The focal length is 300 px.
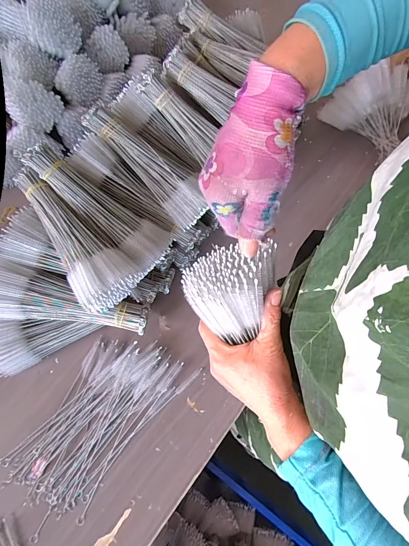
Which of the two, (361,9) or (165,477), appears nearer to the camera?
(361,9)

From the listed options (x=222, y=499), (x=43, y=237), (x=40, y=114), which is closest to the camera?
(x=43, y=237)

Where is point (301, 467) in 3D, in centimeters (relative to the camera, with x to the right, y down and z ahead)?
(8.2, 16.4, 25.7)

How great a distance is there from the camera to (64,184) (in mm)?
431

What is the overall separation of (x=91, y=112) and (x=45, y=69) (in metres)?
0.23

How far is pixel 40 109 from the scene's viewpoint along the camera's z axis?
56.0cm

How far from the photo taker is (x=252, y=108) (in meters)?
0.21

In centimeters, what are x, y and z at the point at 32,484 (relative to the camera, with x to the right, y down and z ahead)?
(-24.6, 30.2, 43.3)

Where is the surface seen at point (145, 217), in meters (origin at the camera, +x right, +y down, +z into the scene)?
(-0.098, -0.090, 0.498)

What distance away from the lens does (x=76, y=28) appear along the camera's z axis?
58.6cm

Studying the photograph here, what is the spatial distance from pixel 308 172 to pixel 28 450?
27.94 inches

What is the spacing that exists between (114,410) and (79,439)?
0.201 ft

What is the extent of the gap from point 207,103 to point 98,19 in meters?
0.36

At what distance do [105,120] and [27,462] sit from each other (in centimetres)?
52.5

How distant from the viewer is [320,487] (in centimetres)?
25.0

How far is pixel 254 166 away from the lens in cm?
22.0

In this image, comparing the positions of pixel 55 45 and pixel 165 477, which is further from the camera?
pixel 55 45

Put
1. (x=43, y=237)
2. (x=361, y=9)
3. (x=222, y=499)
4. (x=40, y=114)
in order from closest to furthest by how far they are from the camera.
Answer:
(x=361, y=9)
(x=43, y=237)
(x=40, y=114)
(x=222, y=499)

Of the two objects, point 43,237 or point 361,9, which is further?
point 43,237

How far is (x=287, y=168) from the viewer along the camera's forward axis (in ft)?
0.74

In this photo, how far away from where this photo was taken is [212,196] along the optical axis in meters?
0.24

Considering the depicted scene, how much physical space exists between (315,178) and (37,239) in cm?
54.5

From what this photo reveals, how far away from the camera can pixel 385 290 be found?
5.32 inches
